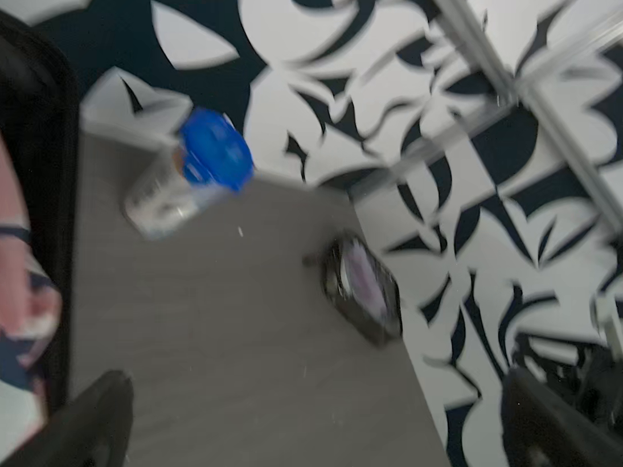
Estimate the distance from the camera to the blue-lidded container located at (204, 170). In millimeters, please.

The camera is 384 mm from the blue-lidded container located at (204, 170).

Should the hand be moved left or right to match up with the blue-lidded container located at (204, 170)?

Should be left.

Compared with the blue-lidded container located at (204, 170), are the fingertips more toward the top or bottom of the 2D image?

The fingertips are nearer the bottom of the 2D image than the blue-lidded container located at (204, 170).

